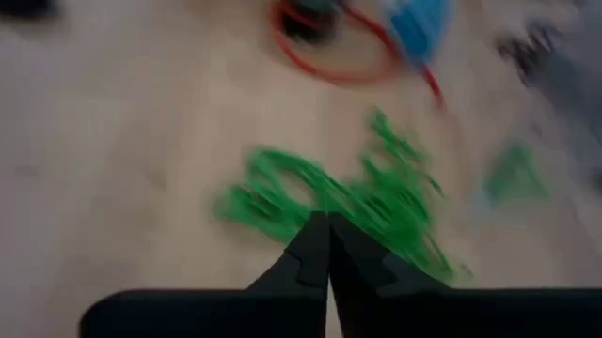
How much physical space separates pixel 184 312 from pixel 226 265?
0.14 m

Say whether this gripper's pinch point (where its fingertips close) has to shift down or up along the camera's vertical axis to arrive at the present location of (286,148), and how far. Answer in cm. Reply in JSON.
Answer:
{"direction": "up", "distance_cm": 3.5}

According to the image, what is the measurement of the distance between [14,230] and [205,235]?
92 millimetres

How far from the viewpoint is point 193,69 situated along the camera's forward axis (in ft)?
0.75

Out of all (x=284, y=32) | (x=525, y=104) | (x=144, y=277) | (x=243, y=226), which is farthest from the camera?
(x=525, y=104)

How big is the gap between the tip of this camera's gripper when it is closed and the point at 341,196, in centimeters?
8.8

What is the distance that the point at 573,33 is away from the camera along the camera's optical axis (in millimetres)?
396

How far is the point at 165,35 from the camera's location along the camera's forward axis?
0.24m

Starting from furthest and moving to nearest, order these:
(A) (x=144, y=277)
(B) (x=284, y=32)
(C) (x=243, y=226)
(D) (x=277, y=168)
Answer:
(B) (x=284, y=32) → (D) (x=277, y=168) → (C) (x=243, y=226) → (A) (x=144, y=277)

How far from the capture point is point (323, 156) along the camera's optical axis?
21.3 centimetres

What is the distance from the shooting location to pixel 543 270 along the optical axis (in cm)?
20.3

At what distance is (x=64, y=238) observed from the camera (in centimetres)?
15.4

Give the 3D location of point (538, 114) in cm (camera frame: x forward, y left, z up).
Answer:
(29.2, -22.8, 5.6)

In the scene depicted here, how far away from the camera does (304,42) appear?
0.893ft

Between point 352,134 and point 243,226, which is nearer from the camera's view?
point 243,226

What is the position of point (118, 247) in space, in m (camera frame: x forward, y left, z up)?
(0.156, 0.096, -0.039)

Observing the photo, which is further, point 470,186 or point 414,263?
point 470,186

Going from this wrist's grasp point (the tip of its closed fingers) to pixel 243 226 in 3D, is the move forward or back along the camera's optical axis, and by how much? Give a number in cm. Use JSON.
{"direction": "forward", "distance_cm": 6.6}

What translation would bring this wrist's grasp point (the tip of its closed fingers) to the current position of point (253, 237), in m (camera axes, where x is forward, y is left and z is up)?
(0.064, 0.038, -0.018)

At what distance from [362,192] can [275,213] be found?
0.199 ft

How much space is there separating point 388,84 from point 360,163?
9.3 centimetres

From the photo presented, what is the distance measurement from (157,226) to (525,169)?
27.8cm

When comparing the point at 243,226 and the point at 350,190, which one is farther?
the point at 350,190

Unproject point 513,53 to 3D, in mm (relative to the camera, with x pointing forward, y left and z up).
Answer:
(339, -236, 132)

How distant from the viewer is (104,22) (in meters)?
0.24

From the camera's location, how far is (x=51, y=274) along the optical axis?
14.4cm

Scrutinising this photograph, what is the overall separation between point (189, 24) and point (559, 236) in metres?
0.33
